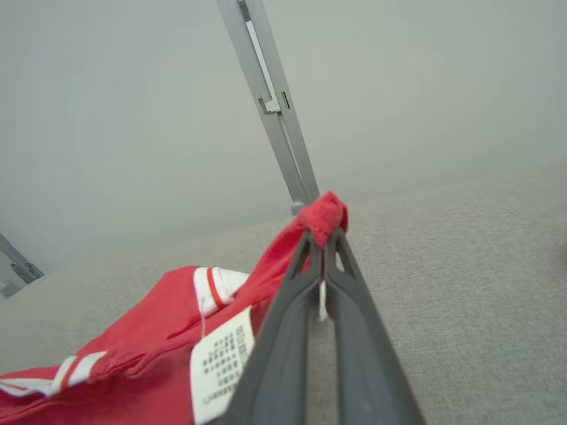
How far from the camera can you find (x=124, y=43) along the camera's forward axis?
617 mm

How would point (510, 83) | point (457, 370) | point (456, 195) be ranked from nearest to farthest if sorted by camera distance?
point (457, 370), point (456, 195), point (510, 83)

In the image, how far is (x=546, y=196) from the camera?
11.68 inches

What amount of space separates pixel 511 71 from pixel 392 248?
49.7cm

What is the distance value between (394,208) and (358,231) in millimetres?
64

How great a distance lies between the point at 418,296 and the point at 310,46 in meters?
0.511

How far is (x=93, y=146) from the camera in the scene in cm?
76.1

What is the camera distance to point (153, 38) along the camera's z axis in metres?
0.602

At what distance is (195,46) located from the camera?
1.956ft

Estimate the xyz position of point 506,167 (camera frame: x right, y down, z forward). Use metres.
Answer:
(0.502, -0.102, 0.607)

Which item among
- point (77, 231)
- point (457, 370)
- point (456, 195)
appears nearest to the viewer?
point (457, 370)

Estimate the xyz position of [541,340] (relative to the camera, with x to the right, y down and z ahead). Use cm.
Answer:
(17.8, 8.9, 18.1)

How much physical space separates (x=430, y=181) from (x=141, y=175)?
721mm

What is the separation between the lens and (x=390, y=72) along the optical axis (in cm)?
55.7

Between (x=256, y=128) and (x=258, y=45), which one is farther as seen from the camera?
(x=256, y=128)

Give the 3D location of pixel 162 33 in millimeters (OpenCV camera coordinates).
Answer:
(-241, -356, 595)

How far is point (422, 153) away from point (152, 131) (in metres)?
0.626

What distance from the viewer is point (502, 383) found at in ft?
0.561

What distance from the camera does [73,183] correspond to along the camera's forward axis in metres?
0.838

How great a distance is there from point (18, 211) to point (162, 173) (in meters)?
0.524

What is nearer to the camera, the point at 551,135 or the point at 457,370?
the point at 457,370

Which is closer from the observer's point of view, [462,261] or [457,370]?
[457,370]

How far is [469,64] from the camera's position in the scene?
0.522m
